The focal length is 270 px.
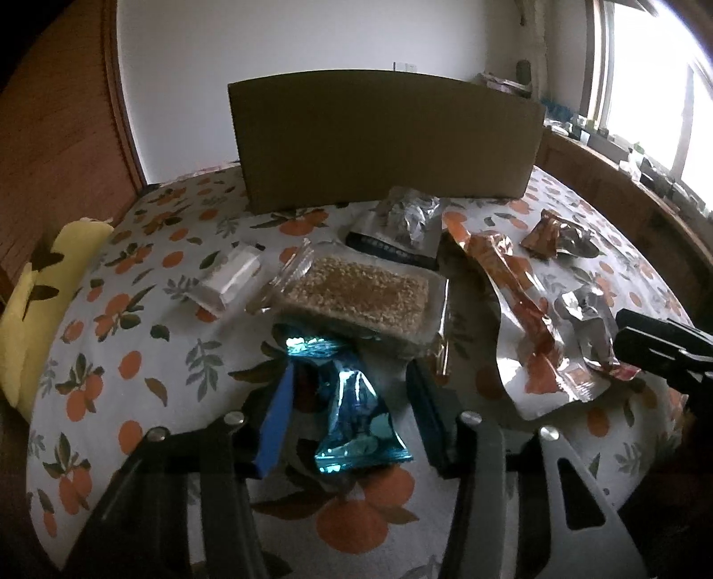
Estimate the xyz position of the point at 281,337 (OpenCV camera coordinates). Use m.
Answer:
(-0.039, 0.022, 0.143)

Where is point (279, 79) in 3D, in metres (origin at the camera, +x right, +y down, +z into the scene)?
(-0.053, -0.156, 0.147)

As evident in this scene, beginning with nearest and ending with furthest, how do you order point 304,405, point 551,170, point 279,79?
1. point 304,405
2. point 279,79
3. point 551,170

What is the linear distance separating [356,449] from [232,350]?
84 mm

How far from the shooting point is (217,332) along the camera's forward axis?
0.14m

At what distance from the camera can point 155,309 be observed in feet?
0.51

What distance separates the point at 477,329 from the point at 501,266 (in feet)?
0.15

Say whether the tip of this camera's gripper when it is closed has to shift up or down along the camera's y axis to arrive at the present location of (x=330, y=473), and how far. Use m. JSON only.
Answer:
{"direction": "down", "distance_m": 0.038}

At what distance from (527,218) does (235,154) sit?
6.406ft

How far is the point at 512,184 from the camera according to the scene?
10.08 inches

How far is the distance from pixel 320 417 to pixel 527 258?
0.655ft

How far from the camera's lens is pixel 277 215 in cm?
23.1

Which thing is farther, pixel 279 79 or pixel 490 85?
pixel 490 85

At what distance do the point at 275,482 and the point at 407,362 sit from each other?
0.09 metres

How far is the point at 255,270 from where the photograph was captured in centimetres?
17.5

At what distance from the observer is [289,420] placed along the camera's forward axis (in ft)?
0.37

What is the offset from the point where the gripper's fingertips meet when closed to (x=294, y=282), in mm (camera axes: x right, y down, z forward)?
(-32, -42, 17)

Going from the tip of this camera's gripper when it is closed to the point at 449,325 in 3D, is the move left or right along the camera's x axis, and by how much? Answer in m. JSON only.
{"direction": "right", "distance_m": 0.055}

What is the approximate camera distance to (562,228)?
7.86 inches

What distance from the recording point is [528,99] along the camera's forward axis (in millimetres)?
177

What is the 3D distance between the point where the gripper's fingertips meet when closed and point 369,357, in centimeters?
1.0

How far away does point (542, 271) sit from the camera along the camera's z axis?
0.603 feet

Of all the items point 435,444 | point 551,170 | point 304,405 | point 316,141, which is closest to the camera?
point 435,444

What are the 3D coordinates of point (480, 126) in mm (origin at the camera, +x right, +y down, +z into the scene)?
(119, -159, 200)

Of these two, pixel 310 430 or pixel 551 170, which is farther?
pixel 551 170

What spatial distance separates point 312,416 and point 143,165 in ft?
7.40

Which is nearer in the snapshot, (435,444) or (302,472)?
(435,444)
